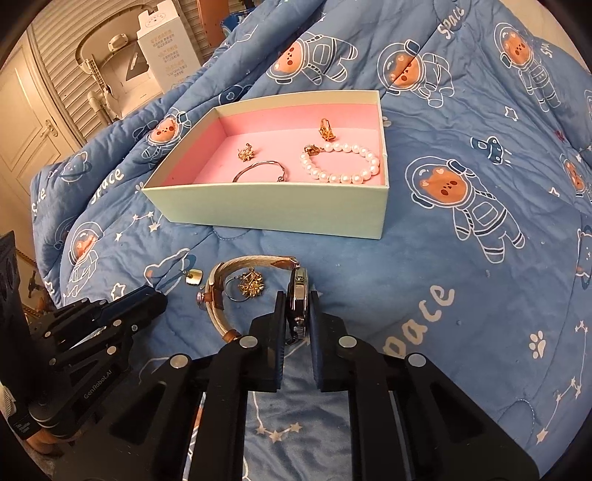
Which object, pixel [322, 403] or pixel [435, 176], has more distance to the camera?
pixel [435, 176]
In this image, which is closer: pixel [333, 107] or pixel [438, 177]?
pixel [438, 177]
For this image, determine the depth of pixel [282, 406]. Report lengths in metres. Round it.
0.10
